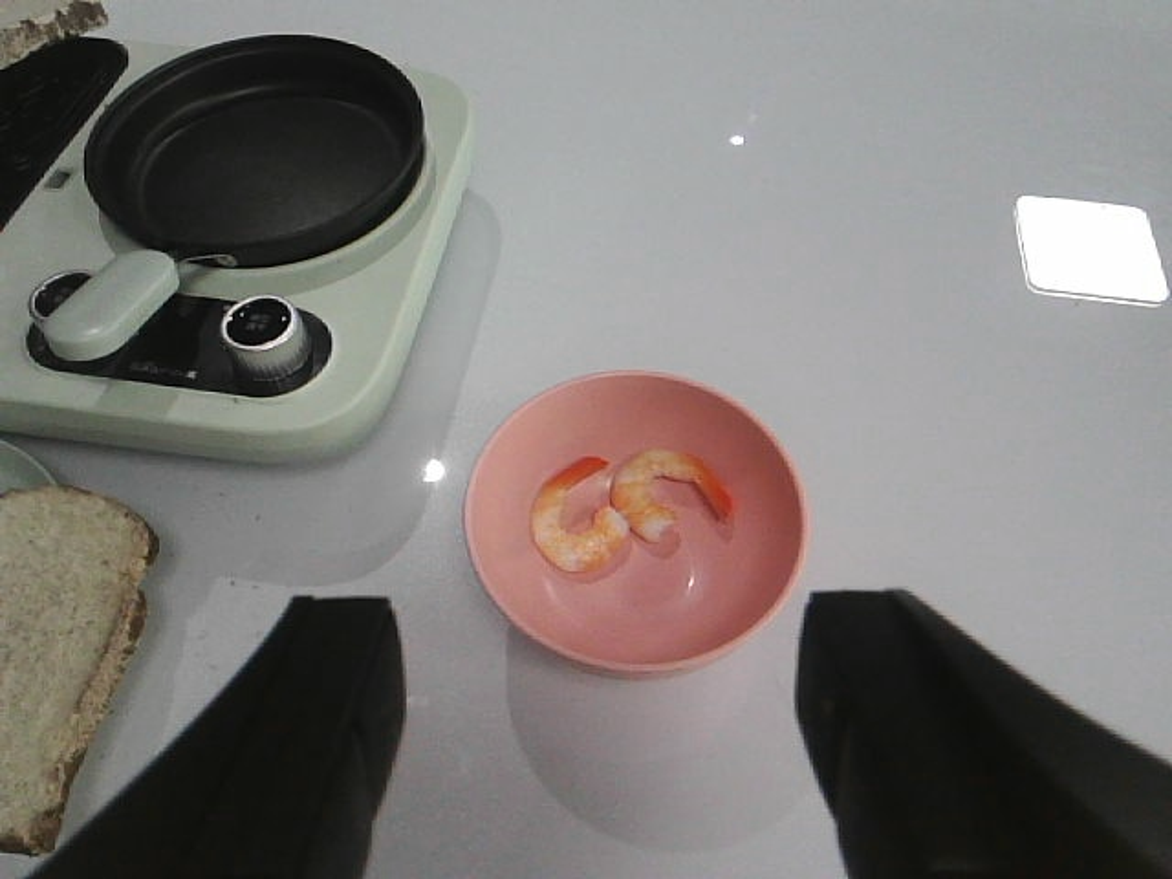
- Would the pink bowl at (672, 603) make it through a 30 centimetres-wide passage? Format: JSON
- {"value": true}
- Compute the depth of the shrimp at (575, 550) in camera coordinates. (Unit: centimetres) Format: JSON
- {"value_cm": 39.1}
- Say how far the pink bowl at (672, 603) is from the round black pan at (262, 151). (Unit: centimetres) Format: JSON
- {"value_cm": 31.9}
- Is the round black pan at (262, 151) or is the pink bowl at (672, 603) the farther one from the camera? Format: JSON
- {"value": "round black pan"}
